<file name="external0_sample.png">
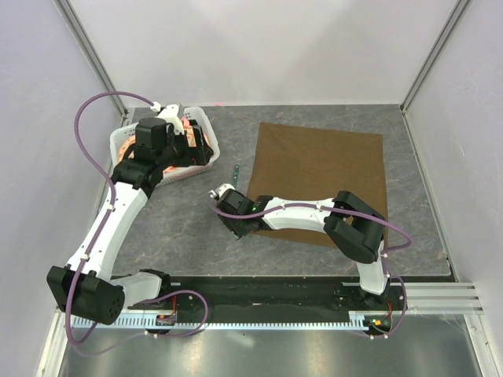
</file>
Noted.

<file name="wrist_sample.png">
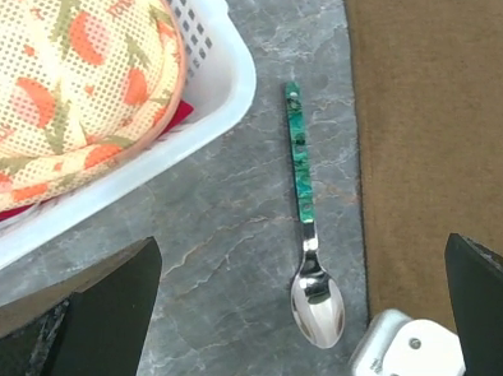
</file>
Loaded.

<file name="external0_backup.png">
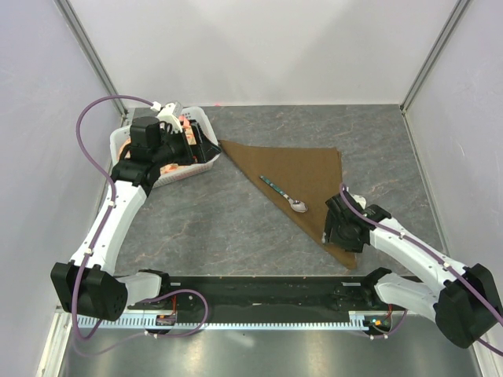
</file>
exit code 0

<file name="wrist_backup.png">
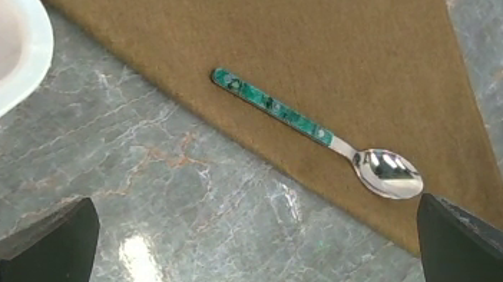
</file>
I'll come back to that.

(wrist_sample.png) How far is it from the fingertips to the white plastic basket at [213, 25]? Roughly 200 millimeters.
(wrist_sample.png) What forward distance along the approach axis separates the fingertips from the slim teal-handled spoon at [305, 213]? About 158 millimeters.
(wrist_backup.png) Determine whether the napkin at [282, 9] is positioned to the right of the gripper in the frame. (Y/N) Y
